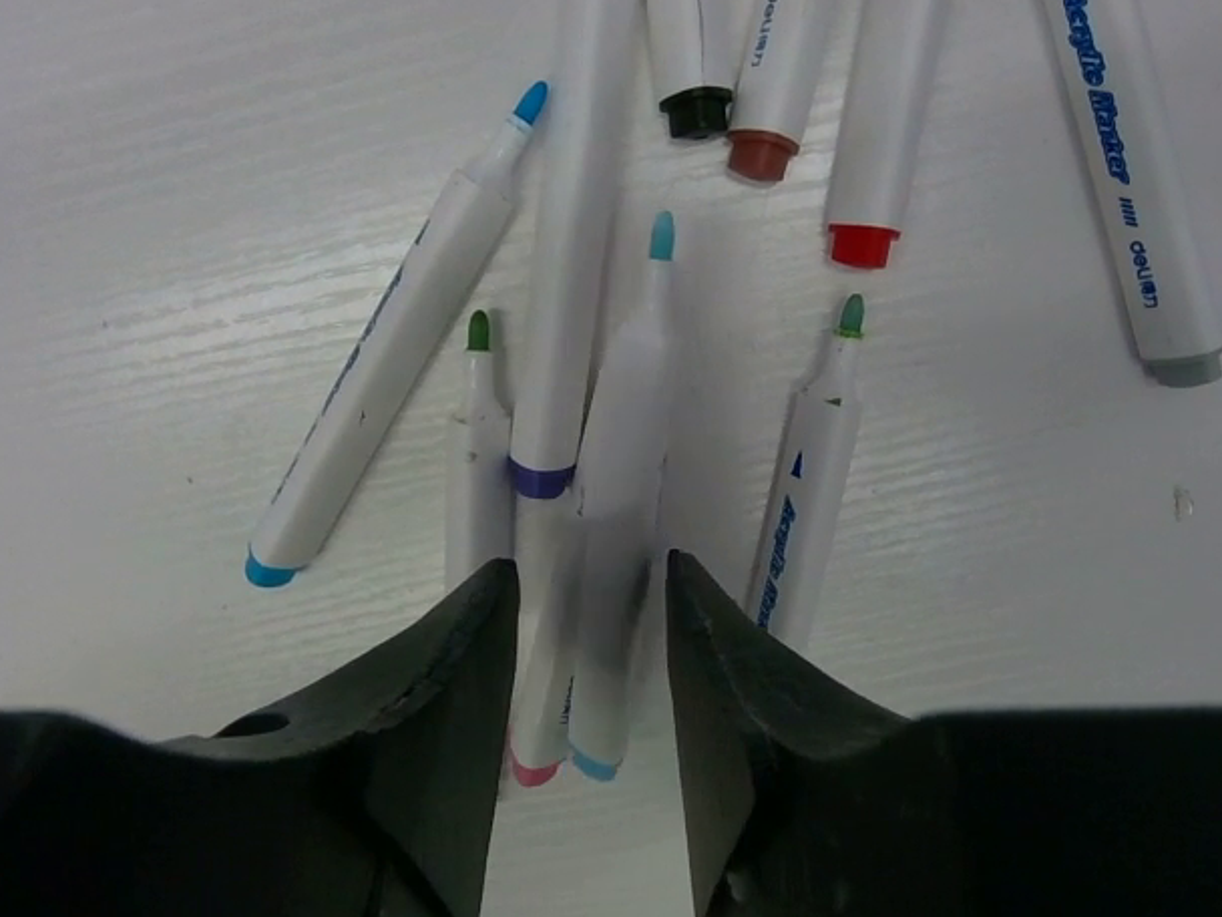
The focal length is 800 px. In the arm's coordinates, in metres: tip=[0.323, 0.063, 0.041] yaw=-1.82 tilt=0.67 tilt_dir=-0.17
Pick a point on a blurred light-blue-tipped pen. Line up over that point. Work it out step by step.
Blurred light-blue-tipped pen: pixel (626, 447)
Spot straight below the gripper: (597, 552)
Offset right in the picture ≈ 0.006 m
Offset up in the picture ≈ 0.022 m
Picture right, in the arm's axes = (cos(yaw), sin(yaw)) = (cos(-1.82), sin(-1.82)) = (-0.247, -0.969)
Picture up, in the arm's axes = (-sin(yaw), cos(yaw)) = (0.969, -0.247)
Move = offset right × picture right + offset up × picture up = 0.006 × (-0.247, -0.969) + 0.022 × (0.969, -0.247) = (0.020, -0.011) m
Target = tip + move = (0.323, 0.063) + (0.020, -0.011) = (0.343, 0.052) m
Distance to move = √(0.020² + (-0.011)²) = 0.023 m
Lined up already (within 0.02 m)? 0.023 ≥ 0.02, so no
